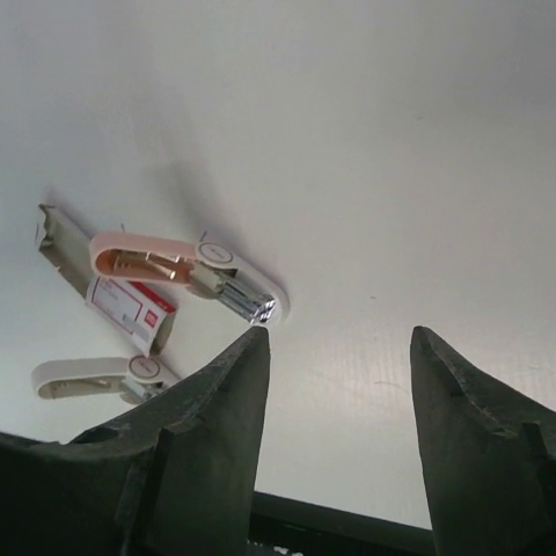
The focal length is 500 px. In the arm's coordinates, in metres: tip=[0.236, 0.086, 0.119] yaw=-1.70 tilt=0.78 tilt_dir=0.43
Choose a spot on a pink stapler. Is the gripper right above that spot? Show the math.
Pink stapler: pixel (133, 257)
Where the gripper would land: (445, 262)
Gap right in the image ≈ -0.165 m
Gap up in the image ≈ -0.005 m
Image right, in the arm's axes = (cos(yaw), sin(yaw)) = (cos(-1.70), sin(-1.70)) = (-0.129, -0.992)
Image up, in the arm's axes = (-sin(yaw), cos(yaw)) = (0.992, -0.129)
Move = gap right × image right + gap up × image up = -0.165 × (-0.129, -0.992) + (-0.005) × (0.992, -0.129) = (0.016, 0.164) m
Target = tip + move = (0.236, 0.086) + (0.016, 0.164) = (0.252, 0.250) m
Distance to move = √(0.016² + 0.164²) = 0.165 m
Lined up (within 0.02 m)? 0.165 ≥ 0.02, so no
